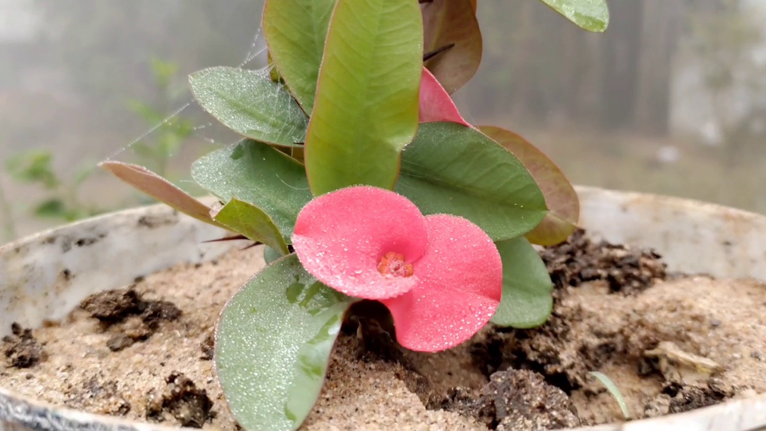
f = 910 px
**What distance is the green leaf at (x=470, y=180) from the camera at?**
6.5in

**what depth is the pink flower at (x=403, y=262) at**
5.9in

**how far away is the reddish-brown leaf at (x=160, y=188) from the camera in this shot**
6.2in

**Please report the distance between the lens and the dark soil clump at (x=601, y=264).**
8.6in

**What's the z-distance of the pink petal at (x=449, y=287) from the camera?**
5.8in

